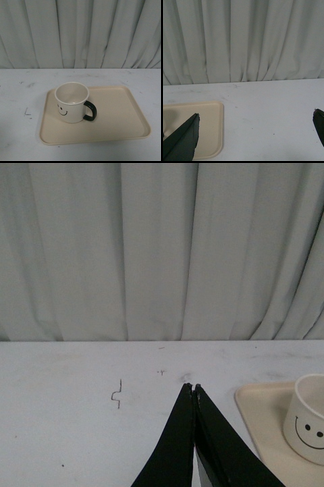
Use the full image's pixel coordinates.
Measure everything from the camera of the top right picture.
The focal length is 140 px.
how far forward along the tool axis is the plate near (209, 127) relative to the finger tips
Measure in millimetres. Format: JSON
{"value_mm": 225}
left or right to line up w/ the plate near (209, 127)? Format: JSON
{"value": "left"}
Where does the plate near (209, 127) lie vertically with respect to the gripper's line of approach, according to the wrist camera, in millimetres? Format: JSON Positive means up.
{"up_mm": -260}
